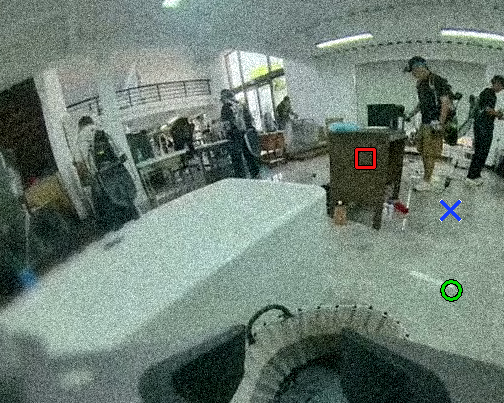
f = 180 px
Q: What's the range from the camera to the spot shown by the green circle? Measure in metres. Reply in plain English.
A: Seen from the camera, the spot shown by the green circle lies at a depth of 0.6 meters.
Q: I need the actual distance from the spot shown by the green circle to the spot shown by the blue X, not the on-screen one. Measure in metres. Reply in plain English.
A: The straight-line distance between the spot shown by the green circle and the spot shown by the blue X is 1.3 meters.
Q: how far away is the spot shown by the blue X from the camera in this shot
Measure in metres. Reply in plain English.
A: The spot shown by the blue X has a depth from the camera of 1.3 meters.
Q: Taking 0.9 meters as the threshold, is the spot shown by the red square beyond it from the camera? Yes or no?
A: Yes.
